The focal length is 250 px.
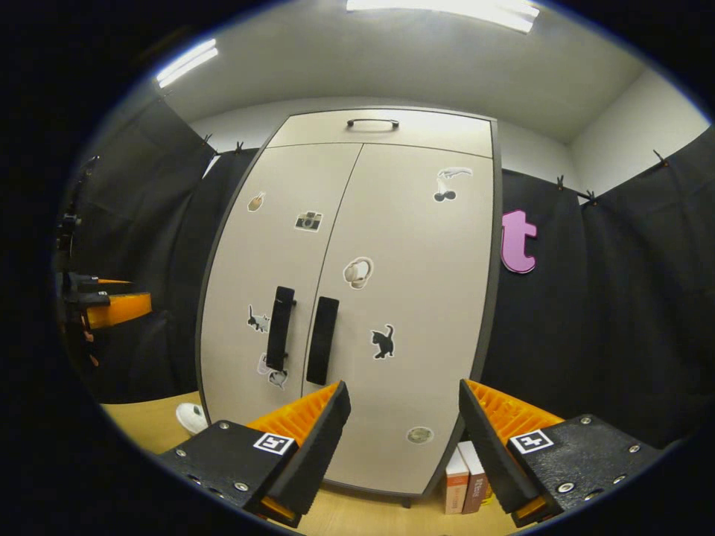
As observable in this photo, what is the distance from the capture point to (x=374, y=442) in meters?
0.297

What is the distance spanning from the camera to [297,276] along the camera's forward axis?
1.241 ft

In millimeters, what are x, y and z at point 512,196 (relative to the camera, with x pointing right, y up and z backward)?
(719, 399, -911)

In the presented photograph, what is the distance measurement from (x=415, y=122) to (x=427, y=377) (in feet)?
1.855

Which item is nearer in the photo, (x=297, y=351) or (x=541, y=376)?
(x=297, y=351)

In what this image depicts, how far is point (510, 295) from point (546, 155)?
69.20 inches

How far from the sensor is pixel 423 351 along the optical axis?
31.6 cm

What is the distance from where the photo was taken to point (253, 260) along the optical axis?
0.406 metres

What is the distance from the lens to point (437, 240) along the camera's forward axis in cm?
34.8

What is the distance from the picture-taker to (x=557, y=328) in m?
0.688

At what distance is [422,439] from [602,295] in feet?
2.732

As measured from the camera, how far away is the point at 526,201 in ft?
2.927

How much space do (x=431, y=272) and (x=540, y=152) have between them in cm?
217.4

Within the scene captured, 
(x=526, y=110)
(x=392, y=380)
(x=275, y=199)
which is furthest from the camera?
(x=526, y=110)

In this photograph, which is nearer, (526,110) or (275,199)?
(275,199)

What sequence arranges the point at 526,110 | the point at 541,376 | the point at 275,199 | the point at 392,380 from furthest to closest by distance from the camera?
1. the point at 526,110
2. the point at 541,376
3. the point at 275,199
4. the point at 392,380

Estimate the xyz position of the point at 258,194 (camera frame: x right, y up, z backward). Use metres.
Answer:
(-0.209, 0.168, -0.442)

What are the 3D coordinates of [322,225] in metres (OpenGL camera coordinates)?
(-0.060, 0.080, -0.394)

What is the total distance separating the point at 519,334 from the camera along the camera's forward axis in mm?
747

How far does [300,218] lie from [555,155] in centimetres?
235.5

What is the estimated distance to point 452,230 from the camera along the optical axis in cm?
34.6

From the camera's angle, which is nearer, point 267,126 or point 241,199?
point 241,199

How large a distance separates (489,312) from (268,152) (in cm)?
58.9
